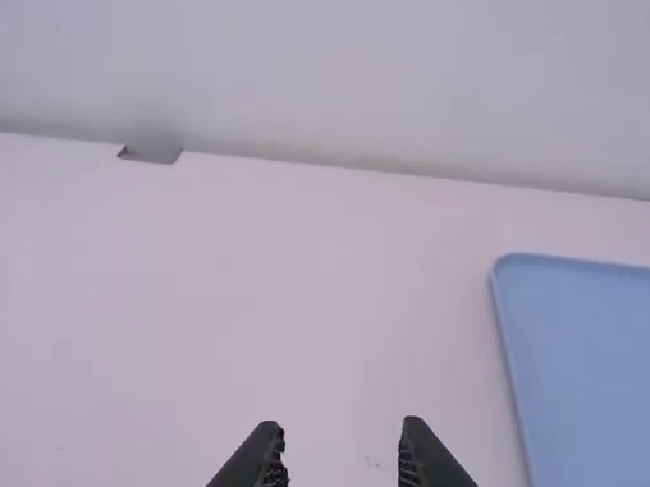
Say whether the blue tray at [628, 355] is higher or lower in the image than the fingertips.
higher
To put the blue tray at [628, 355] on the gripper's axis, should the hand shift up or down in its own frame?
down
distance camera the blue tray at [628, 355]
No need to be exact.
38cm
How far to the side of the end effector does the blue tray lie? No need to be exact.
22cm to the right
